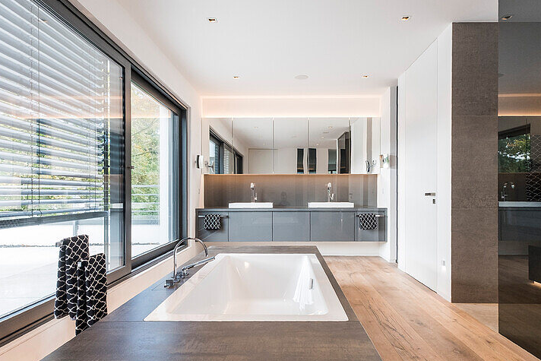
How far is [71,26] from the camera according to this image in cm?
262

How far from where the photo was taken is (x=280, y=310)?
3.15 meters

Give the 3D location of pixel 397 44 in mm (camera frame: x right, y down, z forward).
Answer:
(1297, -1380, 4152)

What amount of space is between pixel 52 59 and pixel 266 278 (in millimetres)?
2214

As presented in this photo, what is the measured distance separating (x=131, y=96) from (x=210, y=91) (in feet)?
8.53

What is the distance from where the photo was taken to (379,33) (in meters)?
3.86

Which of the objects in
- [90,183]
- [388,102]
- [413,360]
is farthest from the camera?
[388,102]

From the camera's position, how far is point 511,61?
2.73 metres

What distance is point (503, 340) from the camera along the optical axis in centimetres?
273

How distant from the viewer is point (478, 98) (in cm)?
362

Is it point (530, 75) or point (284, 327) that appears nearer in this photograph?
point (284, 327)

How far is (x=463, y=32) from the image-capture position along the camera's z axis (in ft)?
12.1

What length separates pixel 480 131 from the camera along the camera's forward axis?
3.61 meters

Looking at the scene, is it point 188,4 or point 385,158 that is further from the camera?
point 385,158

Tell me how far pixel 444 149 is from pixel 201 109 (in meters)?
3.87

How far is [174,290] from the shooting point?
77.8 inches

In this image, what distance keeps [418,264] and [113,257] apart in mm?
3225

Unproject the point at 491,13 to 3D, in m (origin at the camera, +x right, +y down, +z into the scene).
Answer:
(1.87, -1.41, 3.45)

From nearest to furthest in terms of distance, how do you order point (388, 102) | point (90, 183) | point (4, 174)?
point (4, 174) → point (90, 183) → point (388, 102)

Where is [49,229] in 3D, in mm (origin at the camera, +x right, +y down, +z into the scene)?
(-1306, 293, 2389)

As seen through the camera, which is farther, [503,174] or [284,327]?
[503,174]

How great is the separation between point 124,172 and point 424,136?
3030 millimetres

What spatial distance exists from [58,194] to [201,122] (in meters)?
3.90
